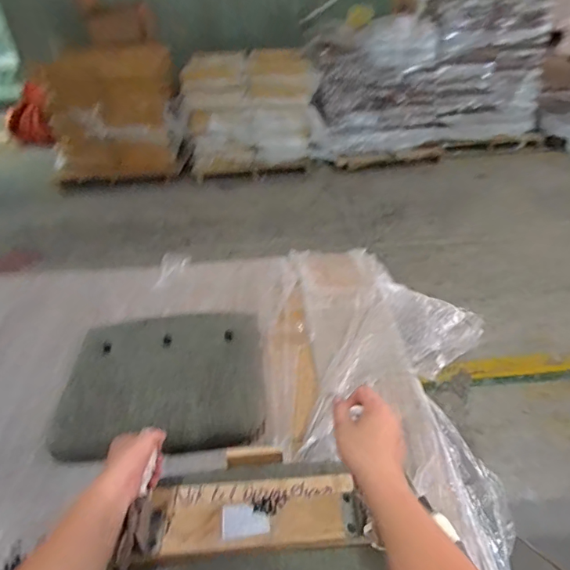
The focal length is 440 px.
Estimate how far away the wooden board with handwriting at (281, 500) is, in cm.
68.7
